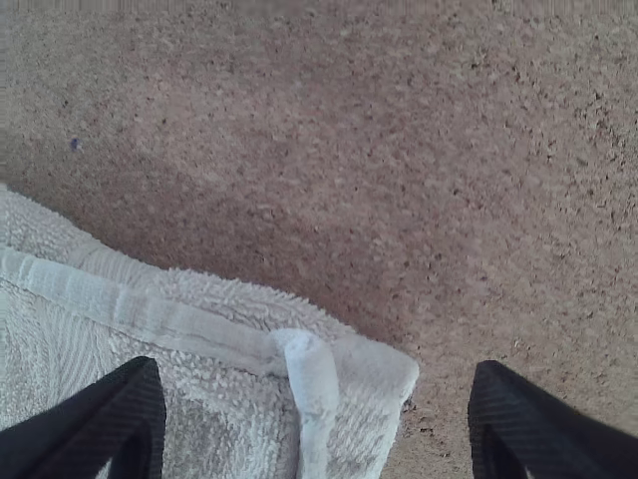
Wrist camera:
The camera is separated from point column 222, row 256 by 13.1 cm.
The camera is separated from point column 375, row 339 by 12.4 cm.
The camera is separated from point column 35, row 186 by 14.7 cm.
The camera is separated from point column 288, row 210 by 12.3 cm.
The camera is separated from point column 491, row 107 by 10.4 cm.
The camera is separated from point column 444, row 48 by 10.4 cm.
